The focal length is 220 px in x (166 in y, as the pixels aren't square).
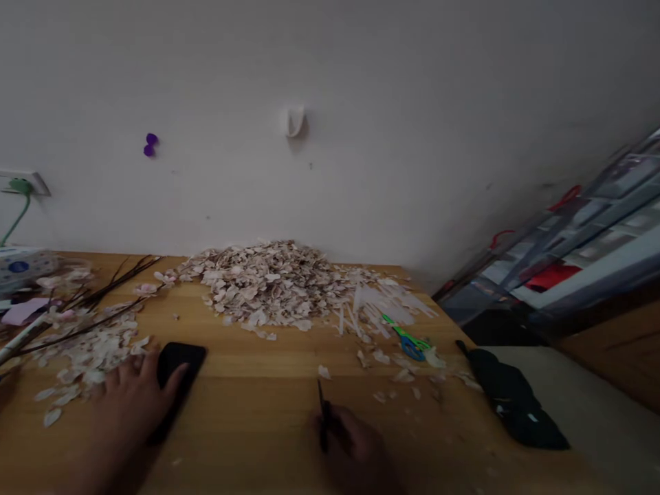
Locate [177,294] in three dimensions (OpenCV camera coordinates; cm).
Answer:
(-38.2, 16.0, 47.0)

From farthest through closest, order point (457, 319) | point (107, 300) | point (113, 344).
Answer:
point (457, 319) → point (107, 300) → point (113, 344)

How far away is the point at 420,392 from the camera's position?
453 millimetres

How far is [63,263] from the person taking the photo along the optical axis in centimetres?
40.2

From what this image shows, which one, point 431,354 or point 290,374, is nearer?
point 290,374

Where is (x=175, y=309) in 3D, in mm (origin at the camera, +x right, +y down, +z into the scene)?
(-356, 196, 431)

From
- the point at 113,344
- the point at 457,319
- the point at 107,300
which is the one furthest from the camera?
the point at 457,319

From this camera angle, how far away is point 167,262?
1.827 ft

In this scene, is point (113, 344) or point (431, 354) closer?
point (113, 344)

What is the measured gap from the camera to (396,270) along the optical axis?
0.828 metres

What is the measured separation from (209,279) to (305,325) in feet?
0.911

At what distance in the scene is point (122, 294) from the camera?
1.377 ft

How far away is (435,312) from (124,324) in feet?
2.477

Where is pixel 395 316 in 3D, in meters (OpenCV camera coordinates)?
(0.151, 0.229, 0.615)

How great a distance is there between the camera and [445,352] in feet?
1.840

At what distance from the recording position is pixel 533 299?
1.952m

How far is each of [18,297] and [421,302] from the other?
101.1 cm

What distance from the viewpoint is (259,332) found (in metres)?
0.449

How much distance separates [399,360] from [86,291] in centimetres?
74.6

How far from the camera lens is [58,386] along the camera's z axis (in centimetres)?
24.7

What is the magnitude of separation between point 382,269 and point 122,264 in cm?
81.6

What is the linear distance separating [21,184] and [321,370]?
84.9 cm
